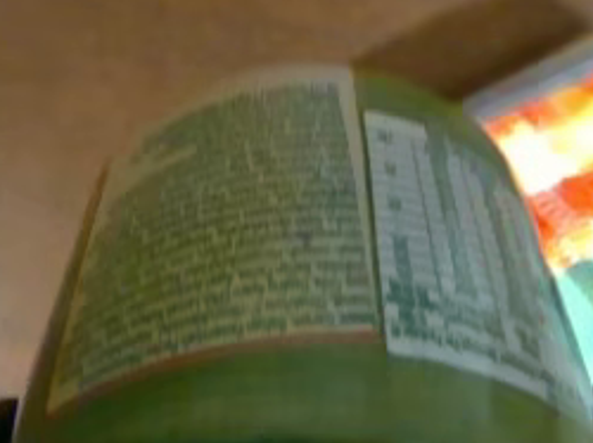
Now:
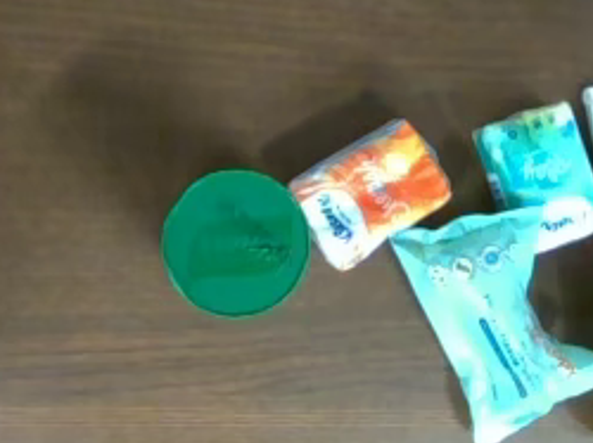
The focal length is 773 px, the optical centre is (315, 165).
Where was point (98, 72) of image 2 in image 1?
out of view
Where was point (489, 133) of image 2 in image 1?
out of view
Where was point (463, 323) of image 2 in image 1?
out of view
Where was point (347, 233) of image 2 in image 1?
hidden
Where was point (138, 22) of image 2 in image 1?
out of view
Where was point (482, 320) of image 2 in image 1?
out of view
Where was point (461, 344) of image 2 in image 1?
out of view
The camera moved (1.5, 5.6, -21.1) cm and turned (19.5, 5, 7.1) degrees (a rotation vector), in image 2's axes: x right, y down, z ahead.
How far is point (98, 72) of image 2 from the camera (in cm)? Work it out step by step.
Match in image 1: out of view, so can't triangulate
Estimated depth ≈ 41.8 cm
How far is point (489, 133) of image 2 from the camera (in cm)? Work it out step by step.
Match in image 1: out of view, so can't triangulate
Estimated depth ≈ 42.0 cm
